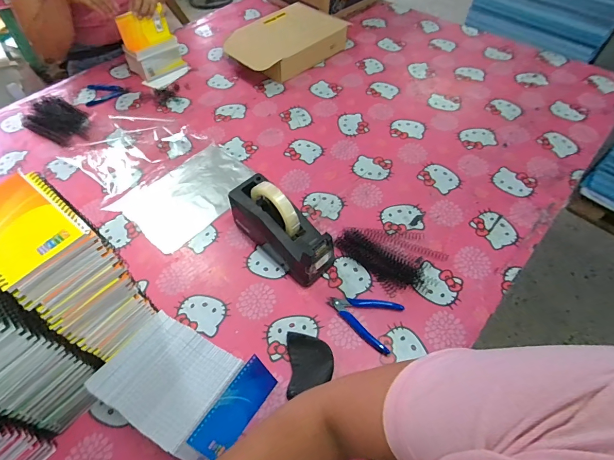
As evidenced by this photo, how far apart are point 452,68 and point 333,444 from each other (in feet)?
3.457

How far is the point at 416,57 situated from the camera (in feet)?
3.493

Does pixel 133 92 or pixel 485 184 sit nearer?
pixel 485 184

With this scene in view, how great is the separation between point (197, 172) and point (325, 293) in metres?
0.402

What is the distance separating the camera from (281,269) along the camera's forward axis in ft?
2.082

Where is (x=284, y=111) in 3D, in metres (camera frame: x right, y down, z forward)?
(-0.062, -0.307, 0.910)

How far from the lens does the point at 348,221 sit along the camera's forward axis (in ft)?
2.281

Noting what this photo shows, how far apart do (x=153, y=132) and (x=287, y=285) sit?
0.515 metres

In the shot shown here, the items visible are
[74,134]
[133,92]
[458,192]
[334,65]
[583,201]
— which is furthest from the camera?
[583,201]

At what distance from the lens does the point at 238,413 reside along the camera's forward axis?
48.1 centimetres

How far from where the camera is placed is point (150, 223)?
693 mm

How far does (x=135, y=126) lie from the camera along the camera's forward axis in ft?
2.793

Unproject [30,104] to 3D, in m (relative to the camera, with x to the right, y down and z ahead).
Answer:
(-0.753, -0.341, 0.905)

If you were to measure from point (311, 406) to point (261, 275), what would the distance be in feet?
1.035

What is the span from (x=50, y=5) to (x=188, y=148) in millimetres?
544

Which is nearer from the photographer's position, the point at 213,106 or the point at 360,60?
the point at 213,106

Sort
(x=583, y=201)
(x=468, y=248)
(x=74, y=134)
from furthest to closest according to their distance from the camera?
(x=583, y=201)
(x=74, y=134)
(x=468, y=248)

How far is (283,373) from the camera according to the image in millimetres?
532

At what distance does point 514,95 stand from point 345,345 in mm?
813

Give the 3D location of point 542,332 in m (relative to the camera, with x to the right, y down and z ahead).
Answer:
(0.919, 0.403, 1.450)

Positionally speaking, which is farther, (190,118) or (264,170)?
(190,118)

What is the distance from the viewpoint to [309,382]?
51.1 centimetres

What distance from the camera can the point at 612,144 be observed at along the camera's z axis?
1.619 meters
